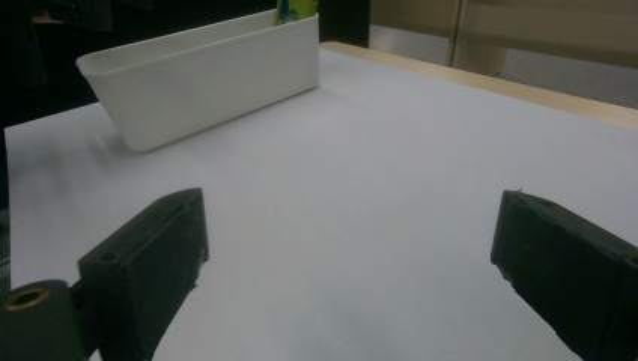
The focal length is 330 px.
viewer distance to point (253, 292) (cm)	21.5
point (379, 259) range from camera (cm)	22.6
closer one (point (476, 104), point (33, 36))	point (33, 36)
